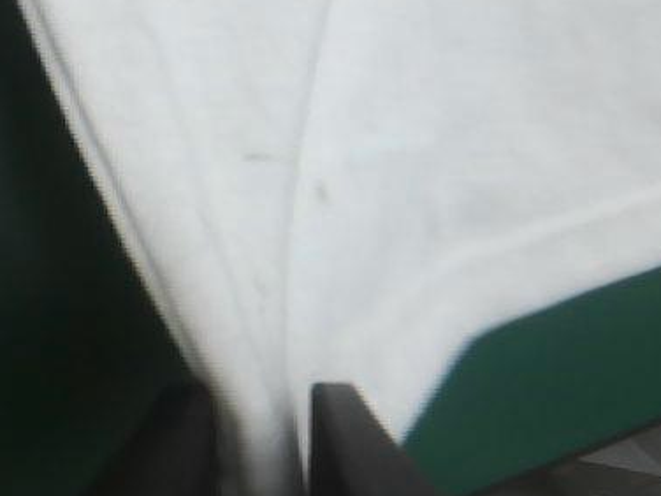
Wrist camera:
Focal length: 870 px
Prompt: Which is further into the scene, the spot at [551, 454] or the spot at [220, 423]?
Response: spot at [551, 454]

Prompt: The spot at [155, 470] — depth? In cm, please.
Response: 9.1

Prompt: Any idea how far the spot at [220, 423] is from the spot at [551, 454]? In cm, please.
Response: 14.4

